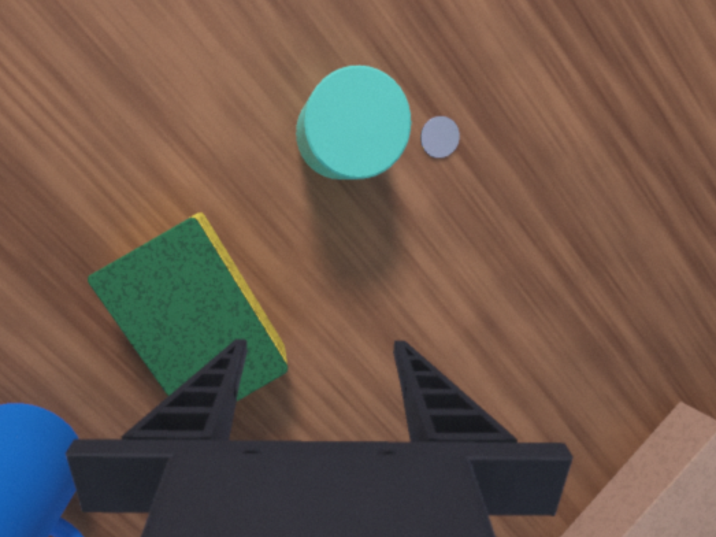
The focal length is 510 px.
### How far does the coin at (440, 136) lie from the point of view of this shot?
About 29.7 cm

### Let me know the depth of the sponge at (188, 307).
About 24.8 cm

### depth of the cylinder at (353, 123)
About 23.3 cm

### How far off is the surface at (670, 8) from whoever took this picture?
About 31.2 cm

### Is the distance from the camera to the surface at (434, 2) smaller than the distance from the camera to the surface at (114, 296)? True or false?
False

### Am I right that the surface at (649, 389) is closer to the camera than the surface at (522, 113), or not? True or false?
False

